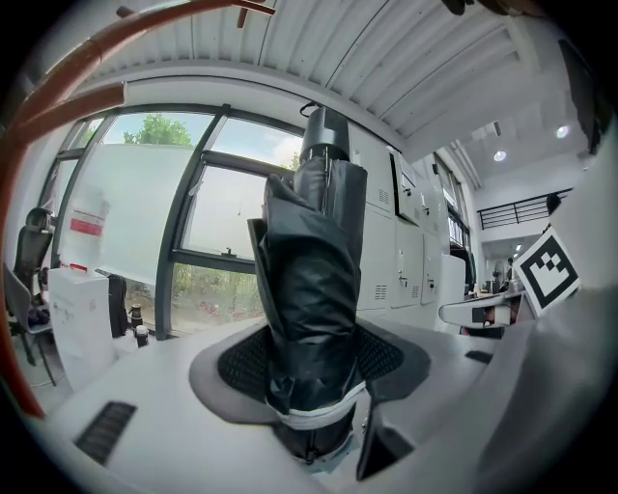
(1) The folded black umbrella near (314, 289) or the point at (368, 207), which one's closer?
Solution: folded black umbrella near (314, 289)
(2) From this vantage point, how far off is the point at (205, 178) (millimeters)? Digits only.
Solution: 965
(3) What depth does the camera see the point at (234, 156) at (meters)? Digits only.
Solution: 1.028
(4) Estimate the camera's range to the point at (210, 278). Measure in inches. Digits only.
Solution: 38.2
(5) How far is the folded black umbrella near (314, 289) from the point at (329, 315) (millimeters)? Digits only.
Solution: 17
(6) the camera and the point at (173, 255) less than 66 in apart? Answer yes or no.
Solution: Yes
